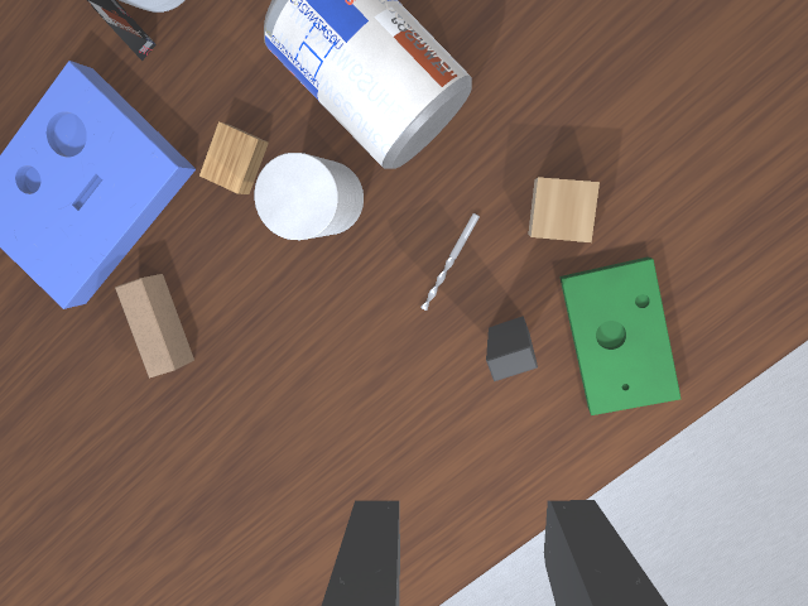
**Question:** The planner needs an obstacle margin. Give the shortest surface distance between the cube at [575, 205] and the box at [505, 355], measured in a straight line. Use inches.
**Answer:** 2.2 inches.

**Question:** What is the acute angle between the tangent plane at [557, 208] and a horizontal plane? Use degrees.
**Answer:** 0°.

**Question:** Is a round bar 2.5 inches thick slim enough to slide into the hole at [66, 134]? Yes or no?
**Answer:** No.

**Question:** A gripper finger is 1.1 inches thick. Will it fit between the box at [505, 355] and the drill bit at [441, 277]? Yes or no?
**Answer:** Yes.

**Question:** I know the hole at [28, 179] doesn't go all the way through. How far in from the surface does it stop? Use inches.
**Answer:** 0.4 inches.

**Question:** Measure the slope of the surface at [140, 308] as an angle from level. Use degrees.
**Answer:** 0°.

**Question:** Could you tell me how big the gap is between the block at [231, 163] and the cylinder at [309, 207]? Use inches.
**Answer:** 1.1 inches.

